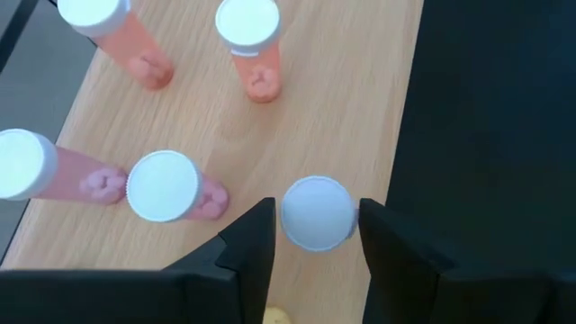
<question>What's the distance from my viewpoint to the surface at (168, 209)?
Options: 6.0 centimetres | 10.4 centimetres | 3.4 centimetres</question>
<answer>10.4 centimetres</answer>
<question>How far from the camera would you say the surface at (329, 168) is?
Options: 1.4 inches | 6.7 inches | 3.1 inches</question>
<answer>6.7 inches</answer>
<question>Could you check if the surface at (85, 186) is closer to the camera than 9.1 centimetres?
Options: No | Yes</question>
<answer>No</answer>
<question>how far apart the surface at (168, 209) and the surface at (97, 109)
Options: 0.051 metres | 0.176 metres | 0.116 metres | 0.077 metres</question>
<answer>0.116 metres</answer>
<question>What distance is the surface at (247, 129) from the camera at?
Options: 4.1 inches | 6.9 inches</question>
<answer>6.9 inches</answer>
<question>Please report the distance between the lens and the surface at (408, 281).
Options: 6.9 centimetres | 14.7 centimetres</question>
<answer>6.9 centimetres</answer>
